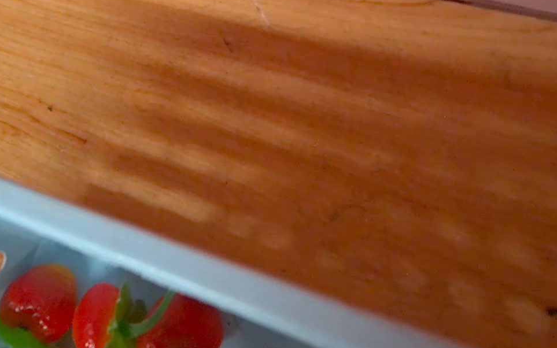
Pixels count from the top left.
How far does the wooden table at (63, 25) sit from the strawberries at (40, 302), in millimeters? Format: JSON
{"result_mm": 122}

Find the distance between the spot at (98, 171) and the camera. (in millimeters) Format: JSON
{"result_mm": 148}

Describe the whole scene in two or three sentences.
A wooden surface with warm orange-brown tones fills most of the view, with bands of light and shadow across it. In the lower left, shiny red strawberries with green leaves and a stem sit in a pale gray-blue tray, whose rim runs diagonally across the bottom of the picture.

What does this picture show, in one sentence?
It shows red strawberries in a pale gray-blue tray on a wooden surface, seen from close up.

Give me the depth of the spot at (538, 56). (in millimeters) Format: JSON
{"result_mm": 164}

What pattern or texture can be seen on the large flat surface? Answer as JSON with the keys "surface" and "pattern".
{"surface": "wood", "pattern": "wood grain lines"}

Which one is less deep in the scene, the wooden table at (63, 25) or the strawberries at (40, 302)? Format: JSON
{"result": "strawberries"}

